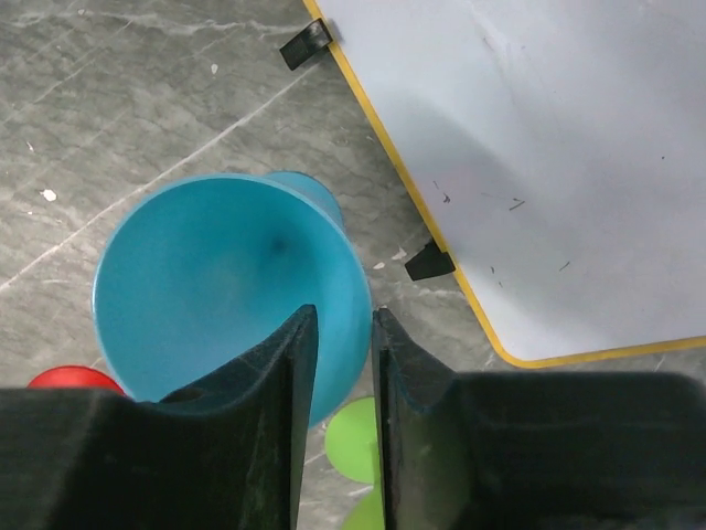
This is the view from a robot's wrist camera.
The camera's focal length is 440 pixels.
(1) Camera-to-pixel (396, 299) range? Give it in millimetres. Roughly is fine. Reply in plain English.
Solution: Maybe 304 mm.
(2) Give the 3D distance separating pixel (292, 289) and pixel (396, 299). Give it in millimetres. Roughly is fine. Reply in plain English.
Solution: The distance is about 103 mm.
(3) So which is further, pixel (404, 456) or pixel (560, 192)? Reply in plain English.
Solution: Pixel (560, 192), by depth.
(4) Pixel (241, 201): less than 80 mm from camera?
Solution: No.
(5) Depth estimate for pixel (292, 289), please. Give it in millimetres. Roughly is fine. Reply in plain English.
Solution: It's about 221 mm away.
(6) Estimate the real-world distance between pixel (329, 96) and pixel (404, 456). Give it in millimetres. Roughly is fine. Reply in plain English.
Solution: 243 mm
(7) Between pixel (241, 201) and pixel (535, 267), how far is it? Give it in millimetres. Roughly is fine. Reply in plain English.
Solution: 175 mm
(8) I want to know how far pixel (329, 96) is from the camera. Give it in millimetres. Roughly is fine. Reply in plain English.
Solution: Maybe 269 mm.
